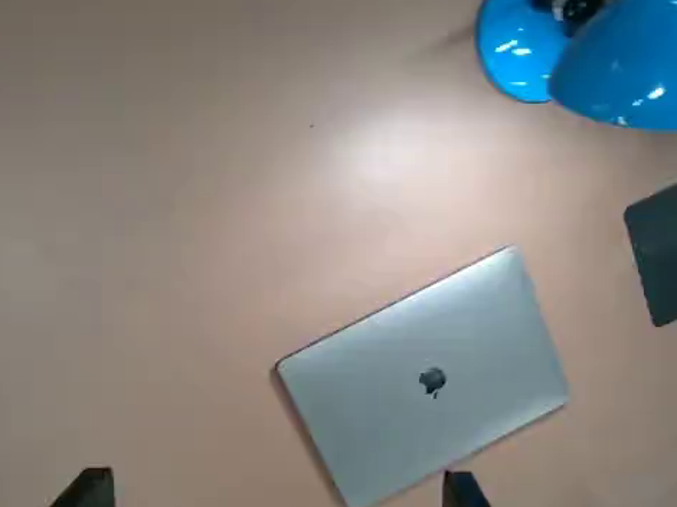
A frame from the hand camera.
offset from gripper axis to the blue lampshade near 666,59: 20.3 centimetres to the right / 16.3 centimetres up.
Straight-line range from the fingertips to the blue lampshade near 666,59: 31.5 centimetres.
